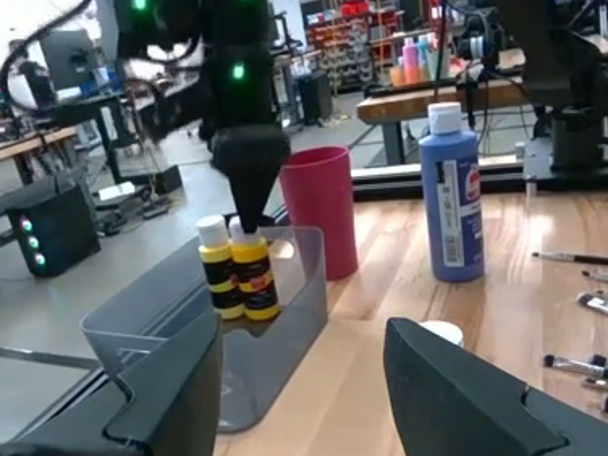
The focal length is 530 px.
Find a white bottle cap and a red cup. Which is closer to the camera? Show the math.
White bottle cap: at (445, 110), depth ≈ 45.9 cm
Red cup: at (316, 170), depth ≈ 50.9 cm
Compare the depths: 45.9 < 50.9
Closer to the camera: white bottle cap
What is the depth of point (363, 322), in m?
0.468
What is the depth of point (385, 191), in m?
0.788
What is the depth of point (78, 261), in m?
3.608
